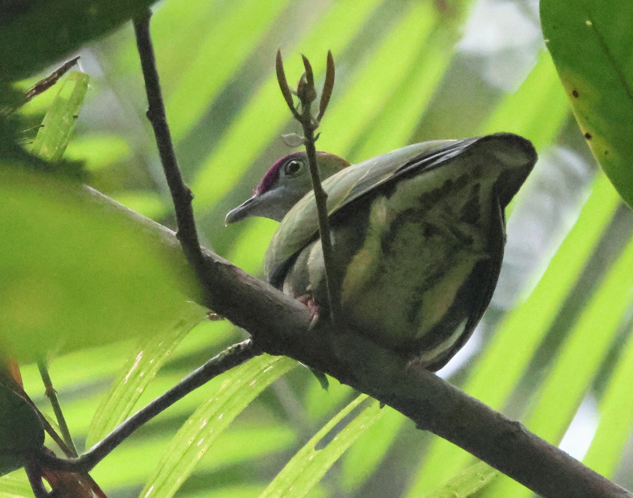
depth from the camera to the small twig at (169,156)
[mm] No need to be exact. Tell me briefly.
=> Estimated at 406 millimetres.
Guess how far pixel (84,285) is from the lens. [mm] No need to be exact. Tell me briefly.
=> 249 millimetres, roughly.
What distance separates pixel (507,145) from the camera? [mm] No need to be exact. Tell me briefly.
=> About 487 millimetres.
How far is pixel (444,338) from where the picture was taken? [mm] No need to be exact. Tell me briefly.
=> 558 millimetres, roughly.
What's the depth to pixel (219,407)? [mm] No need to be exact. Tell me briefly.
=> Its depth is about 489 millimetres.
